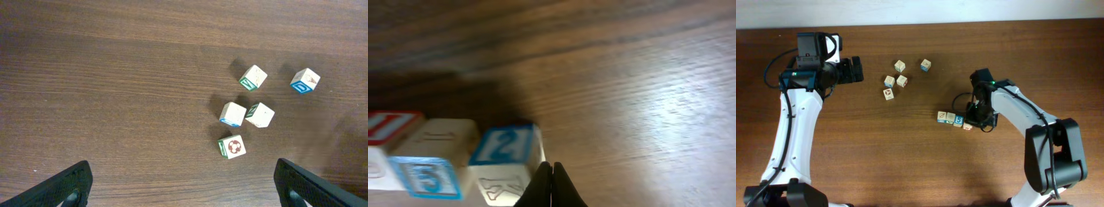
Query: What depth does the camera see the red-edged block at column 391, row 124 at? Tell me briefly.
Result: 9.7 centimeters or so.
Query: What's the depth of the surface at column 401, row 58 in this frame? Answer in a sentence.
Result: The depth is 9.3 centimeters.
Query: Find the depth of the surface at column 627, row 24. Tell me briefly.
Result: Approximately 8.0 centimeters.
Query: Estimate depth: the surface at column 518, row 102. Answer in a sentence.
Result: It's roughly 10.1 centimeters from the lens.
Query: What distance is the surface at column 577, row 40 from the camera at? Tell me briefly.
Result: About 8.5 centimeters from the camera.
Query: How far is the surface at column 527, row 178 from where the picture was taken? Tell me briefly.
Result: Roughly 8.3 centimeters.
